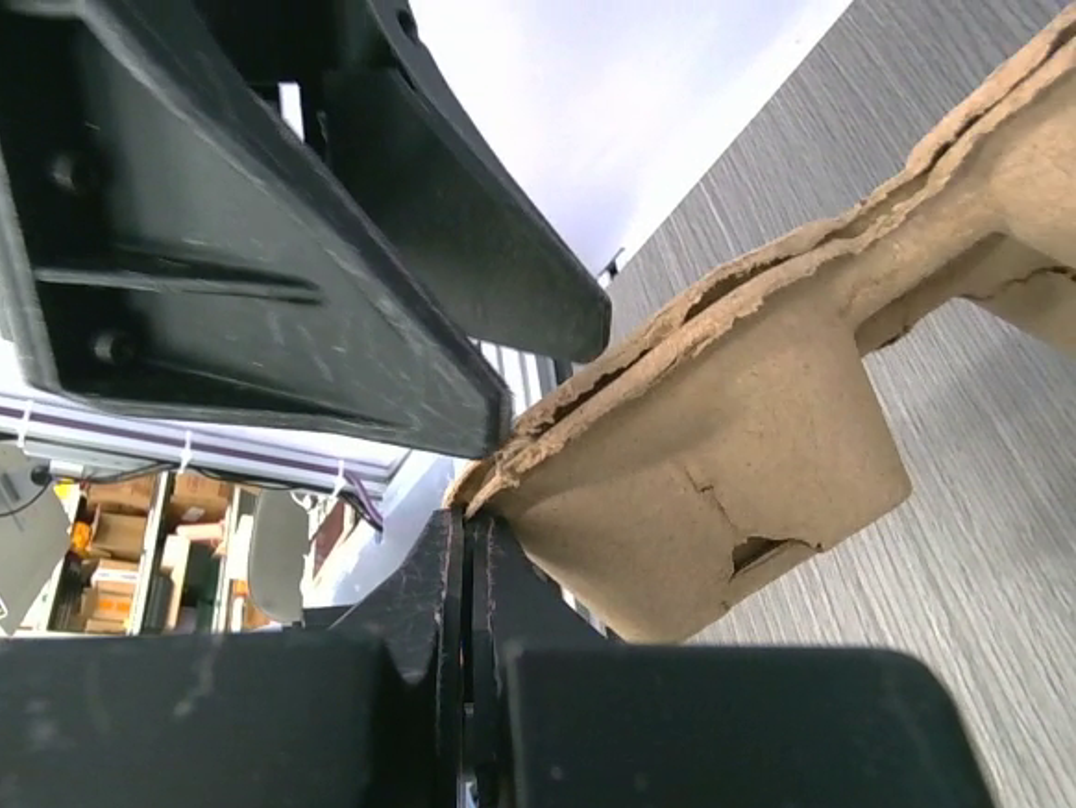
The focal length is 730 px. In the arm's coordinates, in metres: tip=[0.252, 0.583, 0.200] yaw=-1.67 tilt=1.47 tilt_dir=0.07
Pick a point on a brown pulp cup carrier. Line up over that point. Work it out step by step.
Brown pulp cup carrier: pixel (720, 448)
Going straight down, the gripper lands at: (966, 636)
Gap right in the image ~ 0.045 m, ignoring height (the point only appears left of the landing spot because of the viewpoint)
Gap up in the image ~ 0.004 m
Image right, in the arm's axes = (cos(yaw), sin(yaw)) = (cos(-1.67), sin(-1.67)) = (-0.099, -0.995)
Image up, in the arm's axes = (-sin(yaw), cos(yaw)) = (0.995, -0.099)
Move = gap right * image right + gap up * image up = 0.045 * (-0.099, -0.995) + 0.004 * (0.995, -0.099) = (0.000, -0.045) m
New position = tip + move = (0.252, 0.583) + (0.000, -0.045) = (0.252, 0.538) m
Length of the move = sqrt(0.000**2 + (-0.045)**2) = 0.045 m
Lined up before moving (within 0.02 m)? 0.045 >= 0.02, so no
